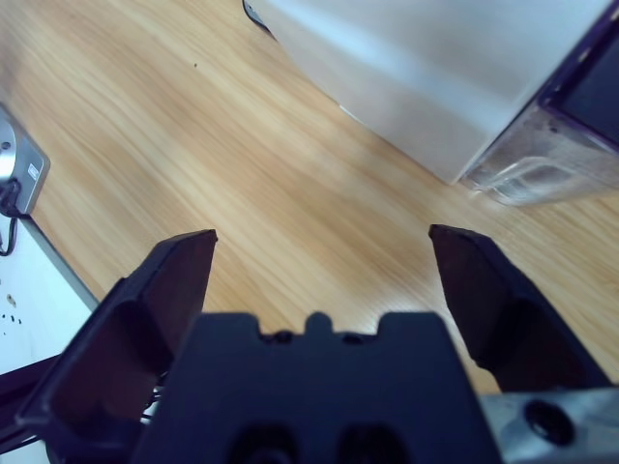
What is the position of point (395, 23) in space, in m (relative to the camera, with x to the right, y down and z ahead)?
(0.026, -0.076, 0.097)

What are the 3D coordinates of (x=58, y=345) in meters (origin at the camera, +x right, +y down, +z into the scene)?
(-0.400, 0.155, 0.435)

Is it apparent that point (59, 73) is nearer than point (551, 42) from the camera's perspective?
No

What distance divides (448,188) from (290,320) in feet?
0.65

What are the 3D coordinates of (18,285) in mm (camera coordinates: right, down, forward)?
(-494, 66, 460)

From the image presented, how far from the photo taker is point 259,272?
311mm

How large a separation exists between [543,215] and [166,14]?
441 millimetres

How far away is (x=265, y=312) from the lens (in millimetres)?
312

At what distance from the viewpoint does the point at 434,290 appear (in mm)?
255

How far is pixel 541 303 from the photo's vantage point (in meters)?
0.07

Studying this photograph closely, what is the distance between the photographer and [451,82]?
10.3 cm

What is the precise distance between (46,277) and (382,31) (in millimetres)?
563

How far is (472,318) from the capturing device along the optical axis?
0.09m

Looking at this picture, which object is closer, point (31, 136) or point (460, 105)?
point (460, 105)

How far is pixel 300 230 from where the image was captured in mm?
292

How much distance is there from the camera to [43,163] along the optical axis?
0.40 metres

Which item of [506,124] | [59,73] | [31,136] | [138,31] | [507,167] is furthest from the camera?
[31,136]

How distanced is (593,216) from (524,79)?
0.671 feet

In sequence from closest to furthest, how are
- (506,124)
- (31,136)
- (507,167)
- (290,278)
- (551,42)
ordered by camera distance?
(551,42) → (506,124) → (507,167) → (290,278) → (31,136)

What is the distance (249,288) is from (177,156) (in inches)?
6.94

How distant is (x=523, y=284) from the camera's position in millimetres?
76

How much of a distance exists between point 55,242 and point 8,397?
0.978 ft

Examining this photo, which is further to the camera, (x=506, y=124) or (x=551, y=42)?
(x=506, y=124)
